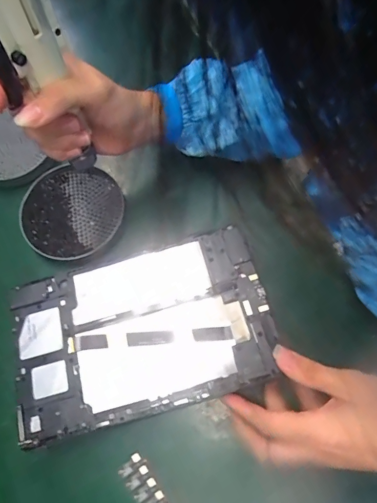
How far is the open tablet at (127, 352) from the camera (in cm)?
35.0
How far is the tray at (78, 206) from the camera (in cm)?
41.3
